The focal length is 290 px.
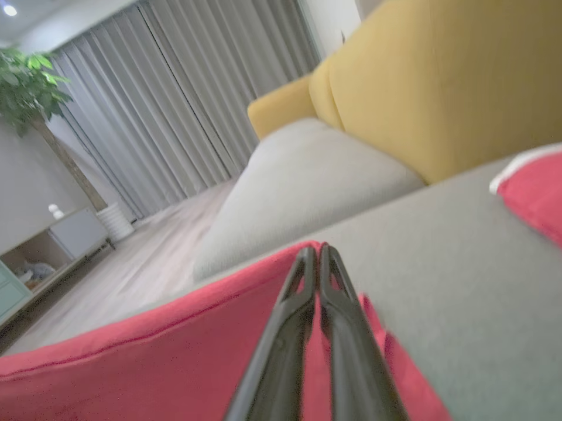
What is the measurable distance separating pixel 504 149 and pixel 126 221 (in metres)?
3.57

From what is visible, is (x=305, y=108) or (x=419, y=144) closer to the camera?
(x=419, y=144)

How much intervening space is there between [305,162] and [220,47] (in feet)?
10.16

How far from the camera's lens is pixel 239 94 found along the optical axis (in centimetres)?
358.8

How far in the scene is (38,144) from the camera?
313.4 cm

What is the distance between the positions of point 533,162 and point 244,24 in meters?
3.74

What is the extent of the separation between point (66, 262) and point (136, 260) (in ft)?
2.34

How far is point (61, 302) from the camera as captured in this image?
7.254 feet

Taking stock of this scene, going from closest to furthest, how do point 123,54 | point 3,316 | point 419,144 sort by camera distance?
1. point 419,144
2. point 3,316
3. point 123,54

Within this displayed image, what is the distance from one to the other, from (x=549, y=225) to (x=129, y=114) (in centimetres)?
415.0

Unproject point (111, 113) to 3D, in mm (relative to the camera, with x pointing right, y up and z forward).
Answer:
(-1964, 1123, 3665)

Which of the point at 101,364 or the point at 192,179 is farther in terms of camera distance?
the point at 192,179

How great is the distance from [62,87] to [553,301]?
13.483 ft

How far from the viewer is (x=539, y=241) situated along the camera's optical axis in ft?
0.69

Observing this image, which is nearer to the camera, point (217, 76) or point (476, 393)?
point (476, 393)

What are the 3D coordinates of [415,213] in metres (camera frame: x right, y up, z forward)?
(0.165, -0.003, 0.338)

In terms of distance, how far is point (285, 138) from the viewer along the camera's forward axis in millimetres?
1804

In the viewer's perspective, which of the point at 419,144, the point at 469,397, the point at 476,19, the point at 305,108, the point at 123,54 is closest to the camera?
the point at 469,397

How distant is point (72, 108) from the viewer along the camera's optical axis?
11.982 feet

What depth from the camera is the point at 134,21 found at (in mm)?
3356

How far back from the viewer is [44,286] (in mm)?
2179

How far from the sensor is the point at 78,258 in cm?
258.1

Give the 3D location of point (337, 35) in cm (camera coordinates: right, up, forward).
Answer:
(42.9, 131.6, 222.8)
